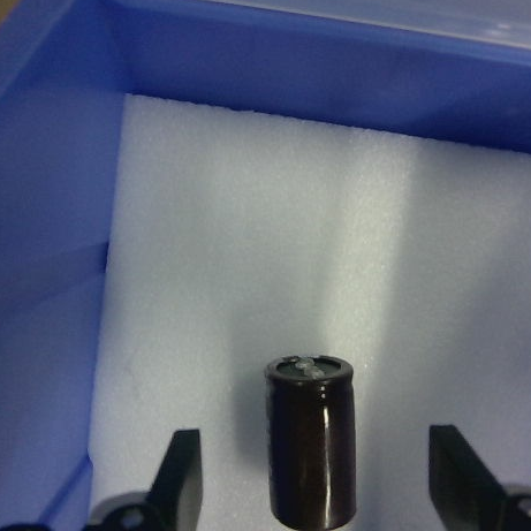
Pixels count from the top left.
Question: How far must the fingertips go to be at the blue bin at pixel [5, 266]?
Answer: 0.100m

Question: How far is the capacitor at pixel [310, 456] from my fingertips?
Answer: 0.023m

